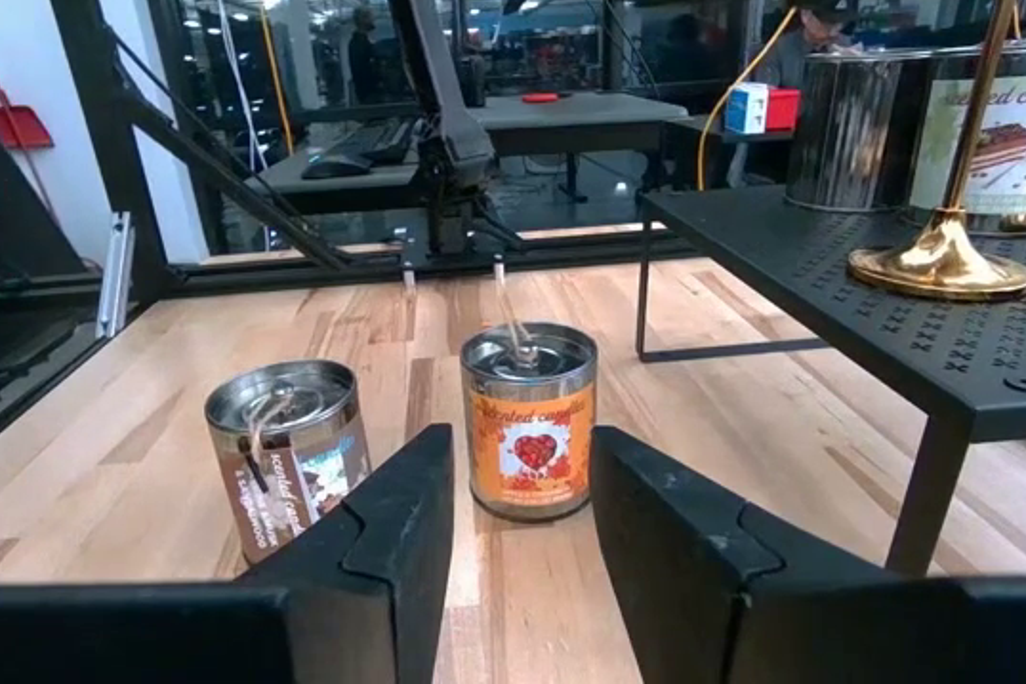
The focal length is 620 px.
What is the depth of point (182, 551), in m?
0.351
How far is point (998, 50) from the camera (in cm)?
25.3
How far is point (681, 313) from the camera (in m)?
0.624
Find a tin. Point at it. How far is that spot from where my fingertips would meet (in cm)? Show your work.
Where the fingertips would meet: pixel (524, 449), depth ≈ 10.9 cm
Tin: pixel (290, 477), depth ≈ 29.0 cm
Forward = object depth - fingertip depth = 29.0 - 10.9 = 18.1 cm
Right of the fingertips ≈ -9.2 cm
Down from the fingertips ≈ 4.4 cm
Straight-line distance = √(forward² + right² + down²) = √(18.1² + (-9.2)² + 4.4²) = 20.8 cm
